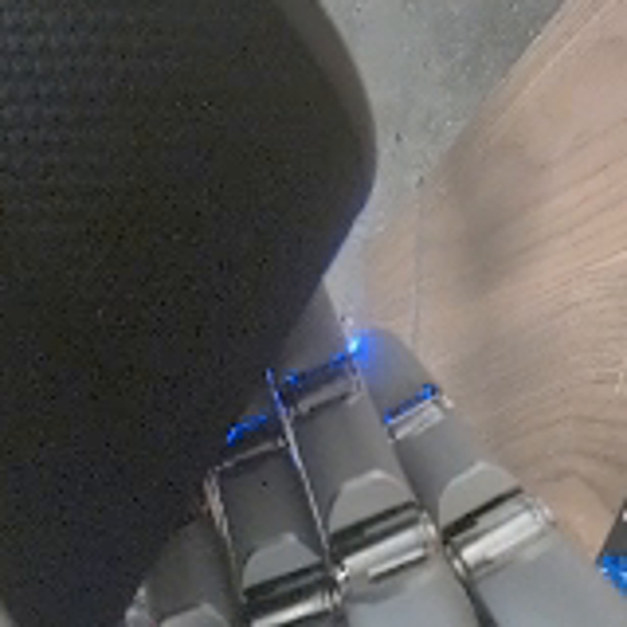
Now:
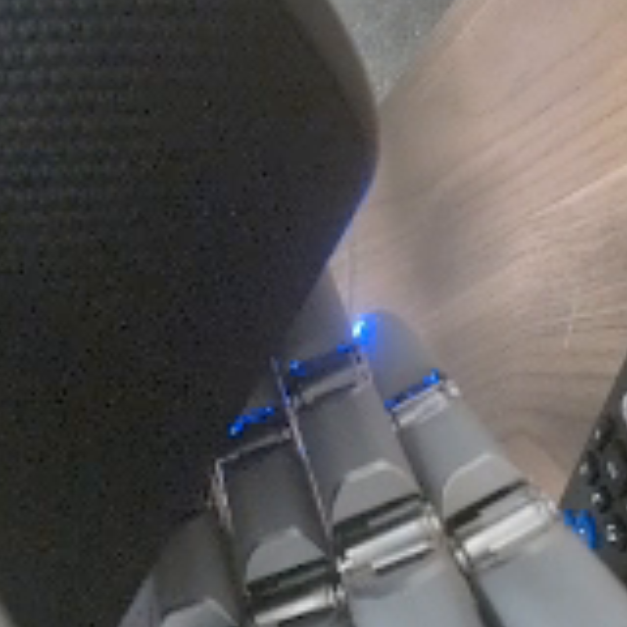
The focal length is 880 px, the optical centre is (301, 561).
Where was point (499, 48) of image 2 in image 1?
[562, 106]
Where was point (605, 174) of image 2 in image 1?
out of view
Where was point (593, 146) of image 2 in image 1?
out of view
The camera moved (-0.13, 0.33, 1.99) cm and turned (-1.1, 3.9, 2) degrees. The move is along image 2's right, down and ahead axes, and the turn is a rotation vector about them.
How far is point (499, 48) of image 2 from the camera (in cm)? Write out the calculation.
In image 1: (562, 106)
Lens distortion: small, but non-square pixels can throw off triangulation
Depth ≈ 35.7 cm
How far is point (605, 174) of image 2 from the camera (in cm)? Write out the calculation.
In image 1: out of view, so can't triangulate
Depth ≈ 27.1 cm
